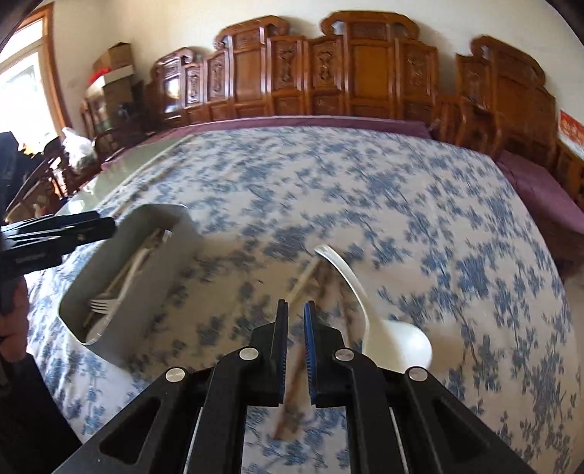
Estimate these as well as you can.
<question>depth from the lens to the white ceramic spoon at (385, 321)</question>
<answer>approximately 0.19 metres</answer>
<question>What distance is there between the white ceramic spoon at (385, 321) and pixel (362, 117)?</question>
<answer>approximately 1.15 metres</answer>
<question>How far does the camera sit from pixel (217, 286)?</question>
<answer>approximately 0.25 metres</answer>
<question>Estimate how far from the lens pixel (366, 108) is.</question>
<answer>approximately 1.05 metres</answer>
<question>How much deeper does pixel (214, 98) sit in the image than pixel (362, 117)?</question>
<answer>approximately 0.26 metres</answer>
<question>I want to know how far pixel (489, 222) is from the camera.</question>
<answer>approximately 0.28 metres</answer>
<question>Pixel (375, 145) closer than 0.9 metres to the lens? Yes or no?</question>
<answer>yes</answer>
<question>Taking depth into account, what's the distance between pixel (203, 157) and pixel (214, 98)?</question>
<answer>approximately 1.11 metres</answer>
